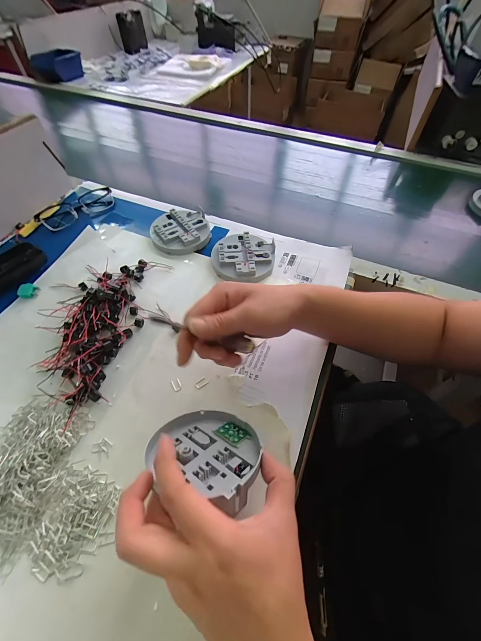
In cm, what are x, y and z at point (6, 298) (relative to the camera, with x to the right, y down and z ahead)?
(-34.6, -3.3, 40.4)

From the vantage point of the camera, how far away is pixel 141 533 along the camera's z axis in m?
0.177

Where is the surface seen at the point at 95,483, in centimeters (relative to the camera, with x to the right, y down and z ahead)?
(-14.7, 16.5, 27.8)

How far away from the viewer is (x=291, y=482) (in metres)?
0.228

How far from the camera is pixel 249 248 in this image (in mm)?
446

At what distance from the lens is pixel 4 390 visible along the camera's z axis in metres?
0.330

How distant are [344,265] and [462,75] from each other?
0.601 meters

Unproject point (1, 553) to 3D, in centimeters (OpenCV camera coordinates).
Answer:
(-21.6, 21.1, 24.7)

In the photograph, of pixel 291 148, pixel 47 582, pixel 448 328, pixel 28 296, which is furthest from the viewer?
pixel 291 148

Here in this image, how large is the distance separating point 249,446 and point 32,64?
1.335 metres

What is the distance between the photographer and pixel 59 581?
238 millimetres

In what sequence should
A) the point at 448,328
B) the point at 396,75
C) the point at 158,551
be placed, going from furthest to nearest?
the point at 396,75 > the point at 448,328 > the point at 158,551

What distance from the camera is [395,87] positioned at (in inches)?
79.57

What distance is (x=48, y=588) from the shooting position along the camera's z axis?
0.773ft

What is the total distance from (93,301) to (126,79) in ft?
3.336

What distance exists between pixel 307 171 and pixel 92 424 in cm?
65.9

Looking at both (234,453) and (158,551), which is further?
(234,453)

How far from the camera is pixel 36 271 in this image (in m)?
0.432

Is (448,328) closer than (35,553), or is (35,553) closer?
(35,553)

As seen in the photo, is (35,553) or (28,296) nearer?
(35,553)

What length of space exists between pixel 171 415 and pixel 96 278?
0.809ft

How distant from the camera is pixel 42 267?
436 mm

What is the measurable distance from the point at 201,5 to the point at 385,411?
1.562m
